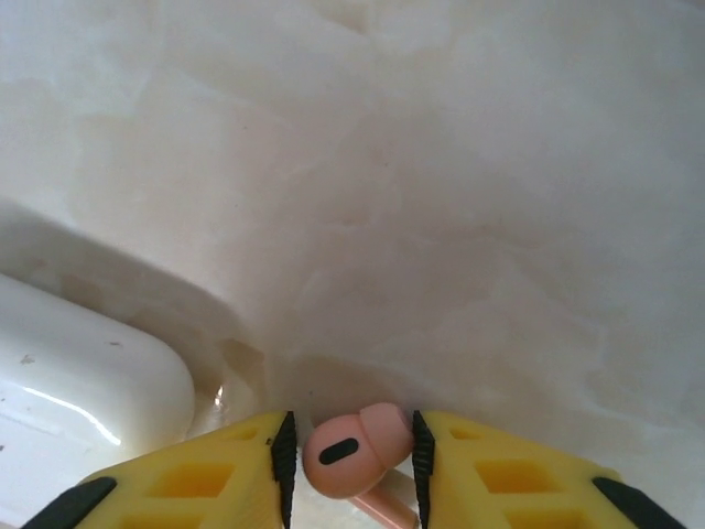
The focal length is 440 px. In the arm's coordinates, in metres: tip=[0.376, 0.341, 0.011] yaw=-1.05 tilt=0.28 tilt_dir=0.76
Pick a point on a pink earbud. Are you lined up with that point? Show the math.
Pink earbud: at (355, 446)
Going straight down, the gripper lands at: (355, 432)
Offset right in the image ≈ 0.000 m
Offset up in the image ≈ 0.001 m
Image right, in the arm's axes = (cos(yaw), sin(yaw)) = (cos(-1.05), sin(-1.05)) = (0.498, -0.867)
Image up, in the arm's axes = (-sin(yaw), cos(yaw)) = (0.867, 0.498)
Move = offset right × image right + offset up × image up = 0.000 × (0.498, -0.867) + 0.001 × (0.867, 0.498) = (0.001, 0.000) m
Target = tip + move = (0.376, 0.341) + (0.001, 0.000) = (0.377, 0.341) m
Length of the move = √(0.001² + 0.000²) = 0.001 m
Lined up (within 0.02 m)? 0.001 < 0.02, so yes
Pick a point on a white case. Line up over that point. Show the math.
White case: at (77, 380)
Going straight down, the gripper lands at: (355, 432)
Offset right in the image ≈ -0.046 m
Offset up in the image ≈ 0.020 m
Image right, in the arm's axes = (cos(yaw), sin(yaw)) = (cos(-1.05), sin(-1.05)) = (0.498, -0.867)
Image up, in the arm's axes = (-sin(yaw), cos(yaw)) = (0.867, 0.498)
Move = offset right × image right + offset up × image up = -0.046 × (0.498, -0.867) + 0.020 × (0.867, 0.498) = (-0.006, 0.050) m
Target = tip + move = (0.376, 0.341) + (-0.006, 0.050) = (0.370, 0.391) m
Length of the move = √((-0.006)² + 0.050²) = 0.050 m
Lined up before the move (within 0.02 m)? 0.050 ≥ 0.02, so no
